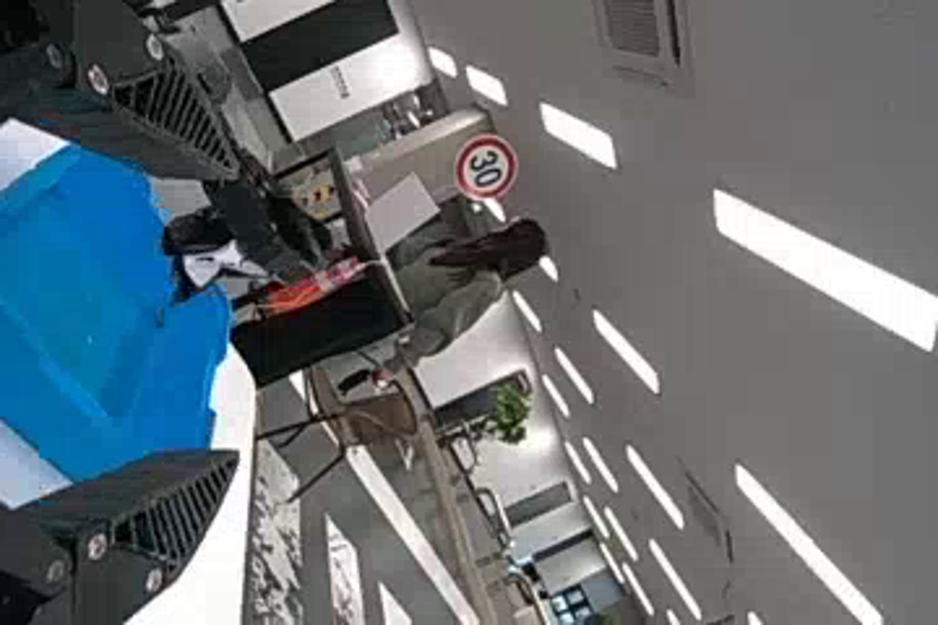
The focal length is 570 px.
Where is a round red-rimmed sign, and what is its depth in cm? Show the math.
Pixel: (488, 165)
Edges: (457, 167), (517, 167)
Size in pixels = 517 - 457 = 60 px
Real size ≈ 41.6 cm
Depth = focal length * real size / size in pixels = 570 * 41.6 / 60 = 395.2 cm
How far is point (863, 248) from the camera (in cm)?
227.5
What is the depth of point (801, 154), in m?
2.378
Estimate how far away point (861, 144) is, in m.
2.096
